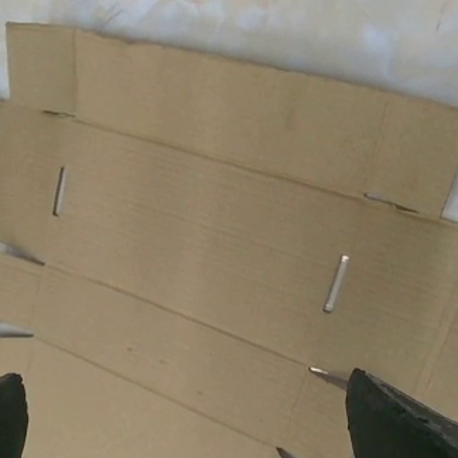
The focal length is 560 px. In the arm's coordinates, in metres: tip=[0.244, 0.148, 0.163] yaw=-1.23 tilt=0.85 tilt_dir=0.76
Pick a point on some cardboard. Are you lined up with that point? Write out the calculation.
Cardboard: at (188, 211)
Where the gripper would land if lowered straight down: (315, 318)
Offset right in the image ≈ -0.071 m
Offset up in the image ≈ 0.056 m
Image right, in the arm's axes = (cos(yaw), sin(yaw)) = (cos(-1.23), sin(-1.23)) = (0.334, -0.942)
Image up, in the arm's axes = (-sin(yaw), cos(yaw)) = (0.942, 0.334)
Move = offset right × image right + offset up × image up = -0.071 × (0.334, -0.942) + 0.056 × (0.942, 0.334) = (0.029, 0.086) m
Target = tip + move = (0.244, 0.148) + (0.029, 0.086) = (0.273, 0.234) m
Distance to move = √(0.029² + 0.086²) = 0.091 m
Lined up (within 0.02 m)? 0.091 ≥ 0.02, so no
